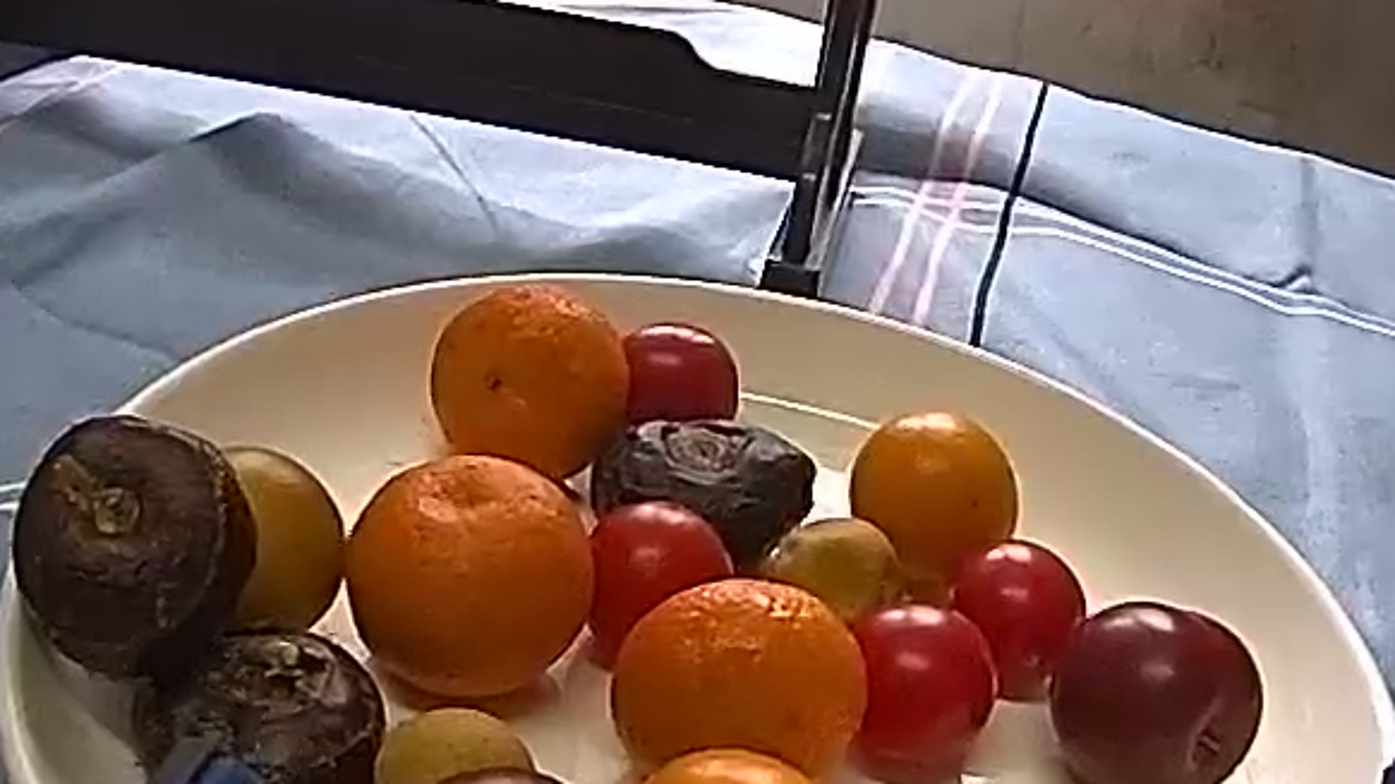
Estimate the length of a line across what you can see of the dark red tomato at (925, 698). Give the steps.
Actual size ≈ 3.2 cm
Edges: (924, 604), (927, 779)
Size in the image = √((927 - 924)² + (779 - 604)²) = 175 px
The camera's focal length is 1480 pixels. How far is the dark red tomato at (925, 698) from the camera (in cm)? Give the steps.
Depth = focal length · actual size / size in the image = 1480 · 3.2 / 175 = 27.1 cm
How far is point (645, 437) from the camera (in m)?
0.31
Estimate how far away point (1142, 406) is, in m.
0.43
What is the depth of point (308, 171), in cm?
47.4
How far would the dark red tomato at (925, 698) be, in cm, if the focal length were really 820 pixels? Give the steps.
Depth = focal length · actual size / size in the image = 820 · 3.2 / 175 = 15.0 cm
